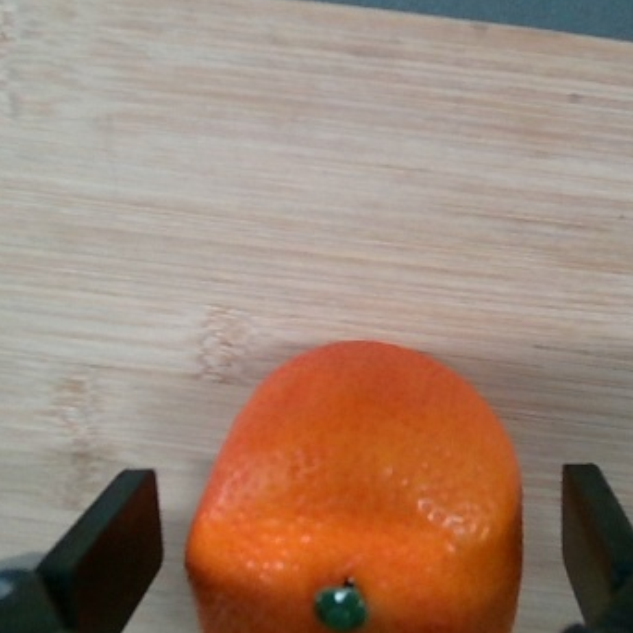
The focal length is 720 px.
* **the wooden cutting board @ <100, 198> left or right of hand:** left
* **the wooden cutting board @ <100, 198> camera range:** 17.0 centimeters
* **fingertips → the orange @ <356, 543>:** 4.6 centimeters
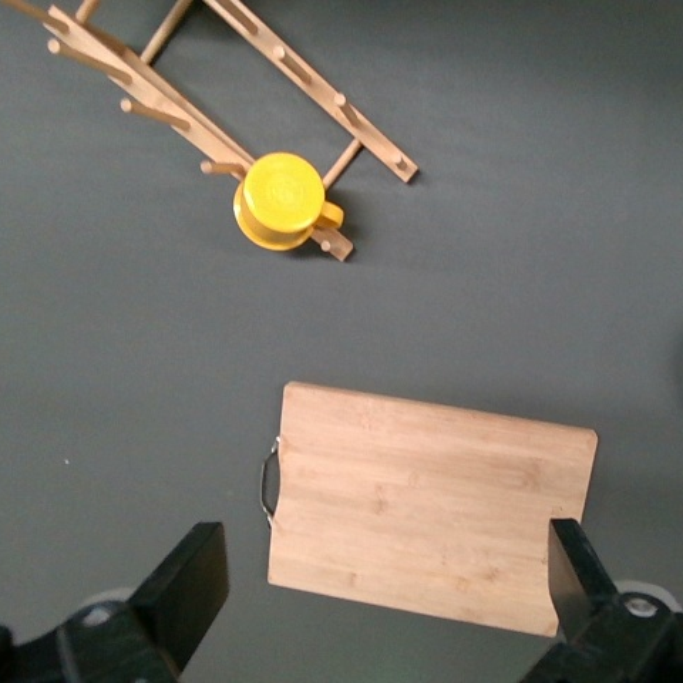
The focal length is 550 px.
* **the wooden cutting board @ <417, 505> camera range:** 59.7 centimeters
